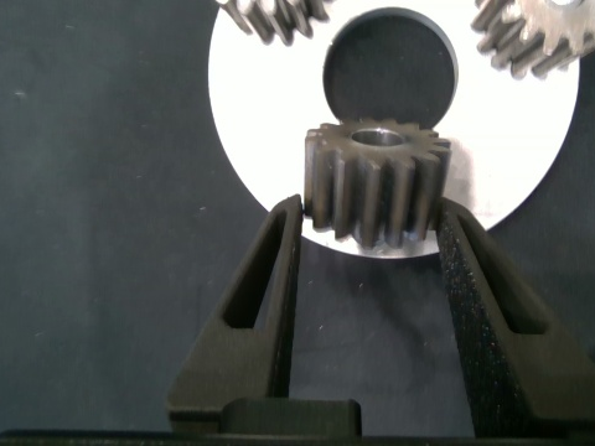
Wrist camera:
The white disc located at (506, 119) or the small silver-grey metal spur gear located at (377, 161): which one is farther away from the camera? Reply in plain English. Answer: Of the pair the white disc located at (506, 119) and the small silver-grey metal spur gear located at (377, 161), the one farther out is the white disc.
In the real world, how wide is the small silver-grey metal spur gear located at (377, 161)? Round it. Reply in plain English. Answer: The true width of the small silver-grey metal spur gear located at (377, 161) is 4 cm.
